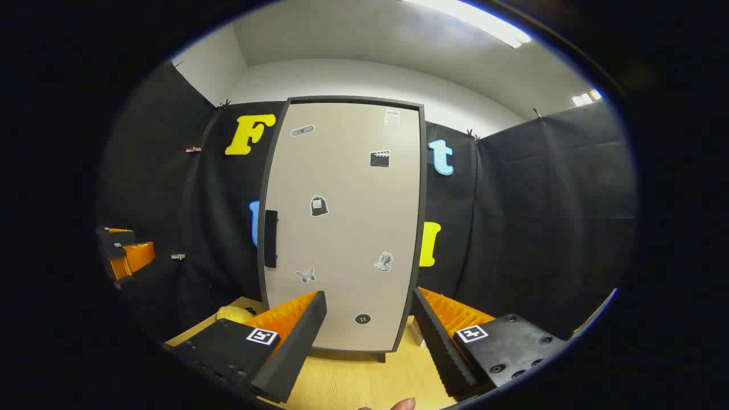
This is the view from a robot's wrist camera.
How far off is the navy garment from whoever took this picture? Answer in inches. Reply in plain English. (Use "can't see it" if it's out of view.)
can't see it
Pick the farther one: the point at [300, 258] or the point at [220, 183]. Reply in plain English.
The point at [220, 183] is more distant.
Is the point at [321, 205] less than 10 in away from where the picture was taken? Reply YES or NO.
NO
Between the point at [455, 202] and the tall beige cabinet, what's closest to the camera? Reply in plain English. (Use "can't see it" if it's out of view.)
The tall beige cabinet is nearer.
